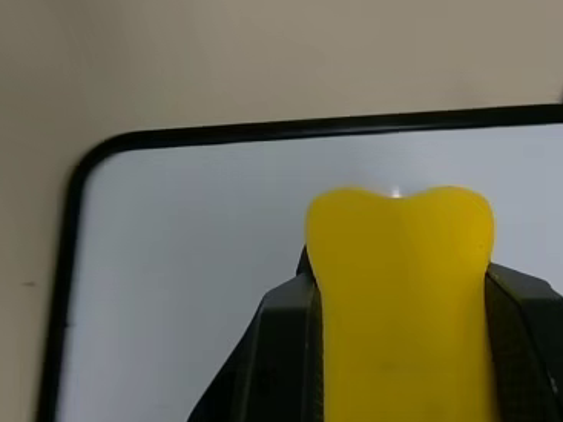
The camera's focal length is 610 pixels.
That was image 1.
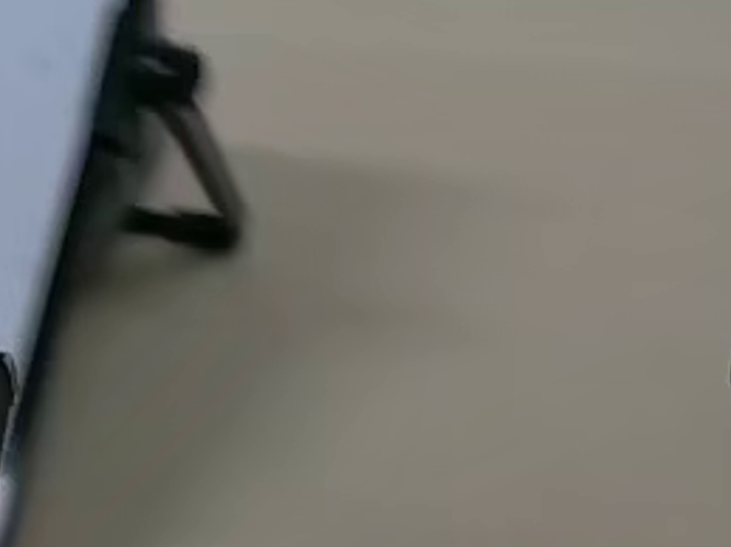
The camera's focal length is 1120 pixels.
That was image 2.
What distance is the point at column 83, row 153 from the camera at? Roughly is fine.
Along the camera's viewing axis, the point at column 83, row 153 is 0.22 m out.
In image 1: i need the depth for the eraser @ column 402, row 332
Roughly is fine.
The z-distance from the camera to the eraser @ column 402, row 332 is 0.09 m.
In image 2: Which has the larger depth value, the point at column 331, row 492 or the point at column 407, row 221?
Measured from the camera, the farther of the point at column 331, row 492 and the point at column 407, row 221 is the point at column 407, row 221.
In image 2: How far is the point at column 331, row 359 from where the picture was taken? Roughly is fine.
From the lens, the point at column 331, row 359 is about 0.30 m away.
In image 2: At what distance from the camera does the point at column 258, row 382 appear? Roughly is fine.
From where the picture was taken, the point at column 258, row 382 is about 0.28 m away.
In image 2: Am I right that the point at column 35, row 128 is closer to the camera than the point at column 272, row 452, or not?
Yes.
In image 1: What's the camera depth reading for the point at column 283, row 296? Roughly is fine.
The camera depth at the point at column 283, row 296 is 0.09 m.
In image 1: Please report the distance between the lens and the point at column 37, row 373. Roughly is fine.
The camera's distance to the point at column 37, row 373 comes out to 0.11 m.
